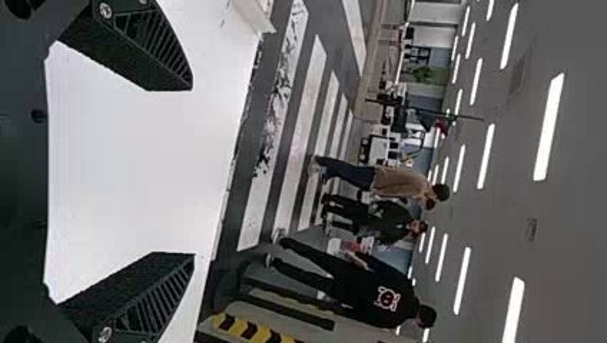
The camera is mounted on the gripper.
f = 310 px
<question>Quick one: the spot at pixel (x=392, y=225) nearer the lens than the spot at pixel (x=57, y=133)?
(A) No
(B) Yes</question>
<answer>(A) No</answer>
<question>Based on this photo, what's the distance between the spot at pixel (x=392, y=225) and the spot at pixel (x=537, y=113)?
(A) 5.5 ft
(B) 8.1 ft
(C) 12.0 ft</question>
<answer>(B) 8.1 ft</answer>
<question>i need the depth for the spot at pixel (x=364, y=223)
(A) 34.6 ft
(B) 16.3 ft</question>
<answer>(B) 16.3 ft</answer>
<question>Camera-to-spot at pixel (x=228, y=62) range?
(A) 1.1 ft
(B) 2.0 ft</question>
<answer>(B) 2.0 ft</answer>
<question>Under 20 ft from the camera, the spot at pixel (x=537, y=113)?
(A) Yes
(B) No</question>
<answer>(A) Yes</answer>
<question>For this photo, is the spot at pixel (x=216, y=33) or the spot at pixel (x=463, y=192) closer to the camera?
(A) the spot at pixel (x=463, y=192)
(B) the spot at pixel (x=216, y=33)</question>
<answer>(B) the spot at pixel (x=216, y=33)</answer>
